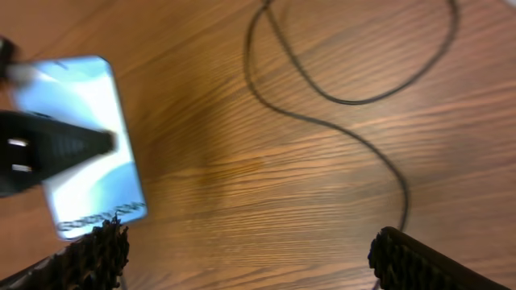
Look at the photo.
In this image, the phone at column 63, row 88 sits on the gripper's left.
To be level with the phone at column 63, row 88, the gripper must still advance 0.143 m.
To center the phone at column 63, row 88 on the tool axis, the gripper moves 0.162 m to the left and 0.024 m up.
